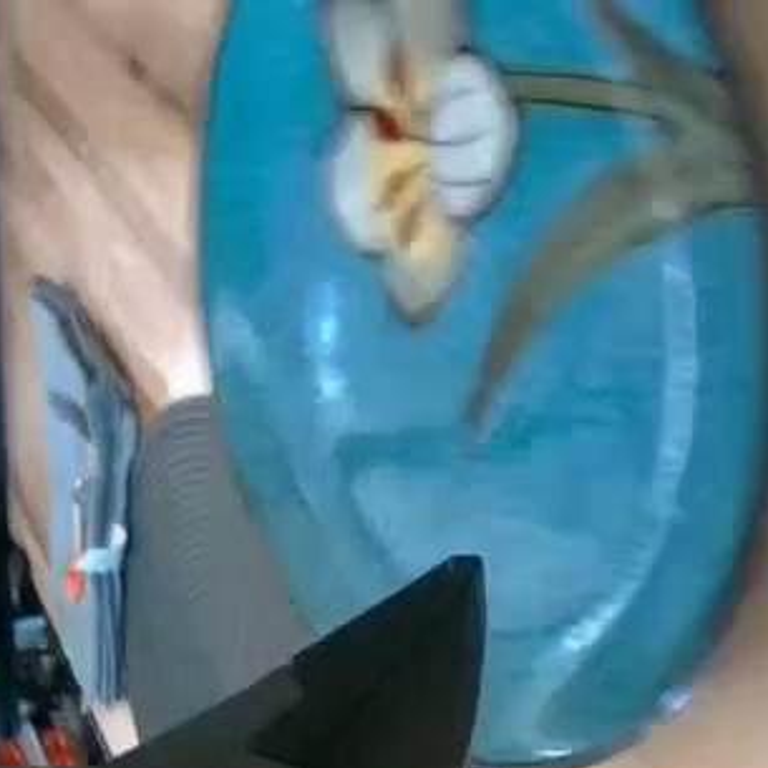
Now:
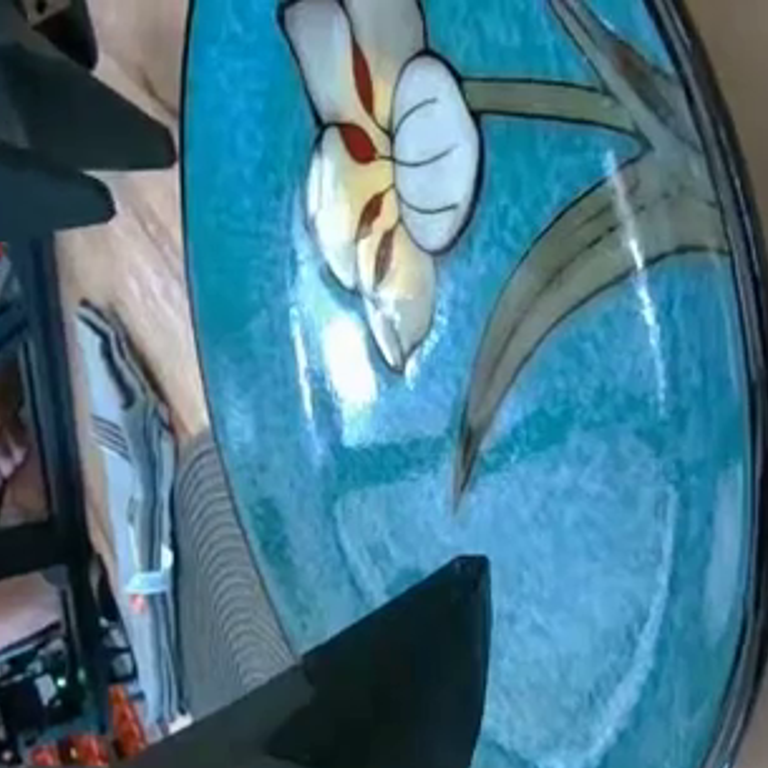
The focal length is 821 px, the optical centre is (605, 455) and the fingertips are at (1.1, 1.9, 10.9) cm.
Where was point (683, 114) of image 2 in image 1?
[720, 103]
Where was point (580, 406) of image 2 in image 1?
[599, 348]
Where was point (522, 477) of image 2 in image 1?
[539, 413]
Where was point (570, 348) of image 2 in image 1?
[593, 299]
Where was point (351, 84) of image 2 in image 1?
[383, 74]
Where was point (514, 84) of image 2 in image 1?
[555, 77]
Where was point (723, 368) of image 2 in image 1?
[738, 310]
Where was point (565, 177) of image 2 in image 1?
[599, 155]
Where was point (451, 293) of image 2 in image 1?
[478, 254]
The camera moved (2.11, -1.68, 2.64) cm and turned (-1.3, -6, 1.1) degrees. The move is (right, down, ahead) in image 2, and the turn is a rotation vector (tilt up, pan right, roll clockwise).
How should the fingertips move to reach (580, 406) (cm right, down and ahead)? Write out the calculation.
Match in image 1: (599, 348)
Lens distortion: small
Without the rotation = (599, 348) rotated by (1.3, 6, -1.1) degrees = (683, 328)
Shift in x = 683 − 580 = 103 px
Pixels from centre = 683 − 605 = 78 px
Depth = (focal length × move right − pixels from centre × move ahead) / shift = (821 × 2.11 − 78 × 2.64) / 103 = (1732.31 − 205.92) / 103 = 1526.39 / 103 = 14.8 cm
Right of the camera = (x − centre x) × depth / focal length = (580 − 605) × 14.8 / 821 = -0.5 cm
Down from the camera = (y − centre y) × depth / focal length = (406 − 455) × 14.8 / 821 = -0.9 cm
From the fingertips = (right, down, depth) − fingertips = (-0.5, -0.9, 14.8) − (1.1, 1.9, 10.9) = (-1.6, -2.8, 3.9) cm
Between the fingers? no
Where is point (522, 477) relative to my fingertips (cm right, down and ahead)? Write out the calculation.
Match in image 1: (539, 413)
Lens distortion: small
Without the rotation = (539, 413) rotated by (1.3, 6, -1.1) degrees = (624, 395)
Shift in x = 624 − 522 = 102 px
Pixels from centre = 624 − 605 = 19 px
Depth = (focal length × move right − pixels from centre × move ahead) / shift = (821 × 2.11 − 19 × 2.64) / 102 = (1732.31 − 50.16) / 102 = 1682.15 / 102 = 16.5 cm
Right of the camera = (x − centre x) × depth / focal length = (522 − 605) × 16.5 / 821 = -1.7 cm
Down from the camera = (y − centre y) × depth / focal length = (477 − 455) × 16.5 / 821 = 0.4 cm
From the fingertips = (right, down, depth) − fingertips = (-1.7, 0.4, 16.5) − (1.1, 1.9, 10.9) = (-2.8, -1.5, 5.6) cm
Between the fingers? no
